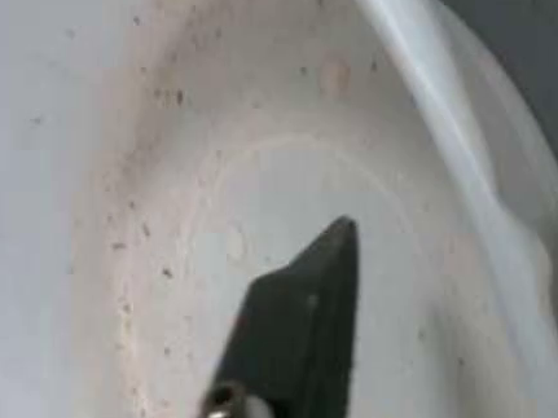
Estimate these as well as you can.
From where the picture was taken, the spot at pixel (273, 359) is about 104 mm away.
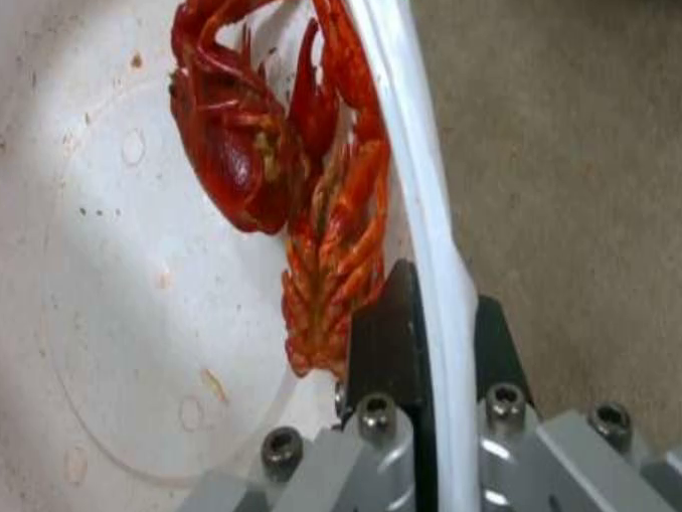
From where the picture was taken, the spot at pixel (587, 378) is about 657 mm away.
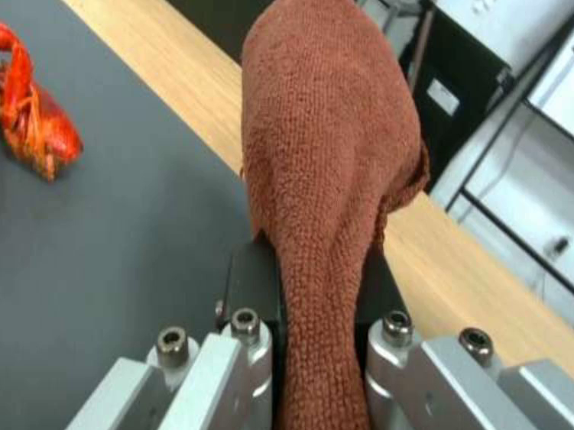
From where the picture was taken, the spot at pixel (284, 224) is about 109 mm away.
